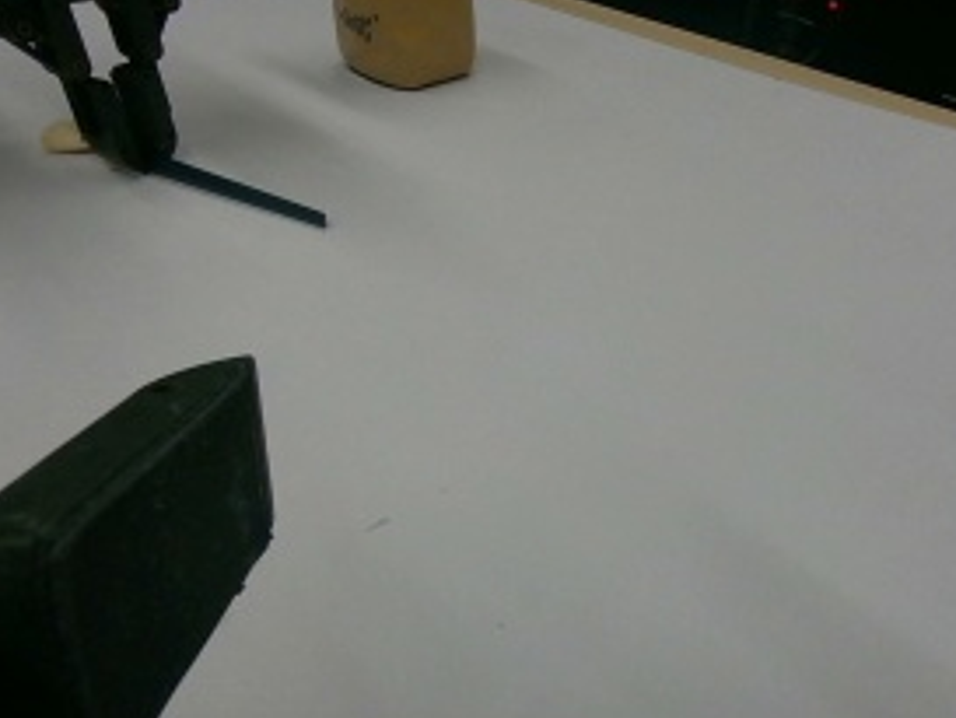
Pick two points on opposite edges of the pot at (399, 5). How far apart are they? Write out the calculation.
True size ≈ 7.5 cm
Edges: (334, 5), (470, 5)
Apparent size = 470 − 334 = 136 px
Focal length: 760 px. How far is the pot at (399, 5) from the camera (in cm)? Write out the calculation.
Distance = focal length × true size / apparent size = 760 × 7.5 / 136 = 41.9 cm
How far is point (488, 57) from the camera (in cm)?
49.5
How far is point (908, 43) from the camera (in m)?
1.72
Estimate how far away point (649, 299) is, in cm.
27.4
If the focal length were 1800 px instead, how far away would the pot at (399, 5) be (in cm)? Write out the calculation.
Distance = focal length × true size / apparent size = 1800 × 7.5 / 136 = 99.3 cm
